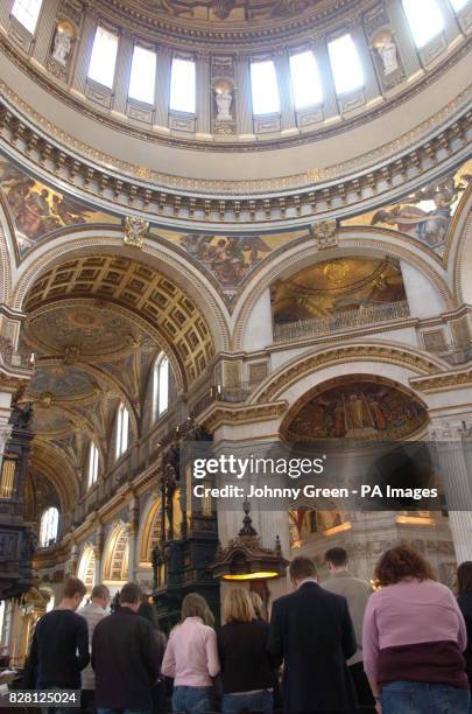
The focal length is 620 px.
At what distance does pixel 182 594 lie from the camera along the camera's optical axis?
16812 mm

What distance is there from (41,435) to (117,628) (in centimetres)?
3396

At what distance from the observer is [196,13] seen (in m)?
23.0

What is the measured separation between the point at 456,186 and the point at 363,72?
6523 millimetres

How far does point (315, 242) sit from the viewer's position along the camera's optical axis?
19766mm

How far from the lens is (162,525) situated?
19.2 metres

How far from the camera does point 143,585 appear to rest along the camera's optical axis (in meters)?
24.0

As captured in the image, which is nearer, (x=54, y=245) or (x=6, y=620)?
(x=54, y=245)

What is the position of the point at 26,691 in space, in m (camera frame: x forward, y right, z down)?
(4.90, -1.66, 2.64)

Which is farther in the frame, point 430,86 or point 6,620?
point 6,620

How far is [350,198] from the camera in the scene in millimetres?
19703

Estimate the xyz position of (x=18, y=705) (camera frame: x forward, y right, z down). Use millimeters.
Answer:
(5008, -1761, 2811)

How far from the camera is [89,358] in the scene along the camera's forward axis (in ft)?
90.6

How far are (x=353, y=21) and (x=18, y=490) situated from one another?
19.0 meters

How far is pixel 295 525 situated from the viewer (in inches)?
875

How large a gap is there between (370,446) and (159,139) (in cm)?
1243

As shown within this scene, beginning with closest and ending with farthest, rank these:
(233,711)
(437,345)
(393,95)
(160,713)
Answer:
(233,711)
(160,713)
(437,345)
(393,95)

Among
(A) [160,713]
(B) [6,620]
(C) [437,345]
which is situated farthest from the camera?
(B) [6,620]

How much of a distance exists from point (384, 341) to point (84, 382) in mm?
17932

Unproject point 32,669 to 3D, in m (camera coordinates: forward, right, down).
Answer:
(5.02, -1.65, 2.52)

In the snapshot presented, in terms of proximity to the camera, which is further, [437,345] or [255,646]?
[437,345]

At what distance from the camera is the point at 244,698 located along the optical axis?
14.9ft

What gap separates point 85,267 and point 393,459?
11.5 metres
